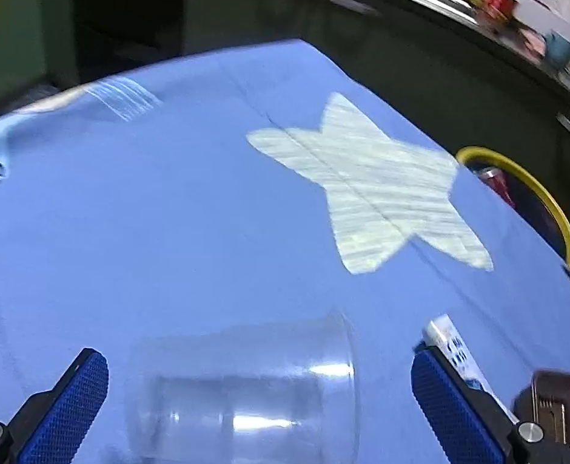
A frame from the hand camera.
At what distance from the camera does pixel [395, 451] appear? I need it in mm. Around 170 mm
At what distance from the camera does pixel [495, 96] appear? I need it in mm. Around 737 mm
At what distance from the camera does the blue tablecloth at [114, 239] appear? I need it in mm. Around 215 mm
At what distance from the camera does pixel [26, 246] appear? I need it in mm. Around 195 mm
